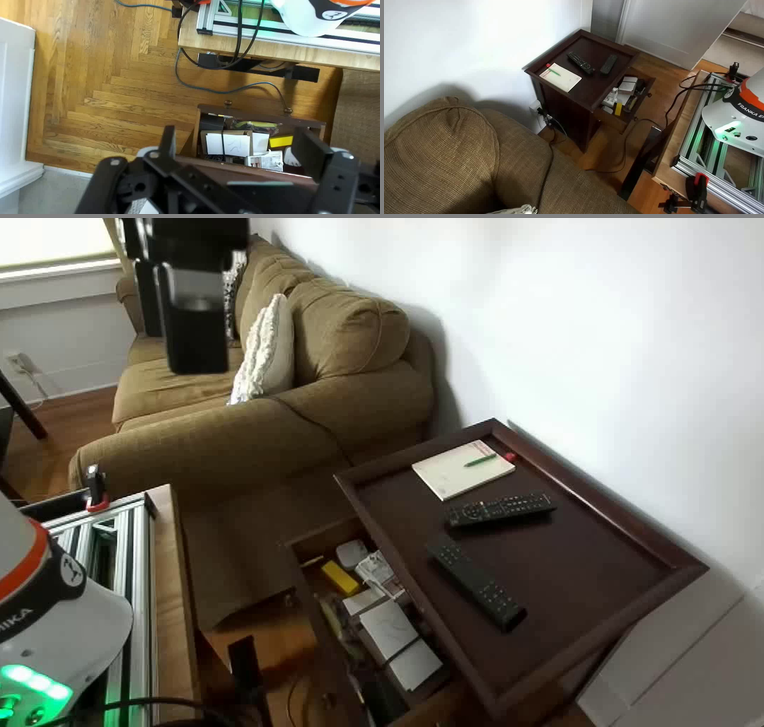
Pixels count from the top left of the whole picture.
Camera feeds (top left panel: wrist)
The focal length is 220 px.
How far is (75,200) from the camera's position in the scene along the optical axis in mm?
1468

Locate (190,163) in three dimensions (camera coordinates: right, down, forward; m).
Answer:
(-0.003, 0.162, 0.634)

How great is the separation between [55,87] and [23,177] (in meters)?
0.60

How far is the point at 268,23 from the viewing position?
50.0cm

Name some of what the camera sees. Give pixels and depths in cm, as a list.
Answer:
- open drawer (297, 120): 64.2 cm

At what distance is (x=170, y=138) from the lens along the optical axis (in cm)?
13.5

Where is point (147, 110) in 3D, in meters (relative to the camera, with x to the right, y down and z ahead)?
(-0.279, 0.016, 1.365)

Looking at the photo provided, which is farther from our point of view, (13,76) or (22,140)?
(22,140)

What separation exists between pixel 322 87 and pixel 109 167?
4.441 ft

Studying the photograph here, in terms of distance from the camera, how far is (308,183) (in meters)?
0.58

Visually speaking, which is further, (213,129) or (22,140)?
(22,140)

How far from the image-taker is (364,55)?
1.665 feet

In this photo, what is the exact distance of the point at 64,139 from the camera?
146.1 centimetres

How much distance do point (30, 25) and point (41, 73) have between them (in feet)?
1.02

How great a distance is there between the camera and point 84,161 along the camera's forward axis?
1.46 m

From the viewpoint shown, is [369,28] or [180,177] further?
[369,28]

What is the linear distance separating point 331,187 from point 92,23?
5.042ft

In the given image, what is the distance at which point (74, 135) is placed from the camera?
1.45 meters
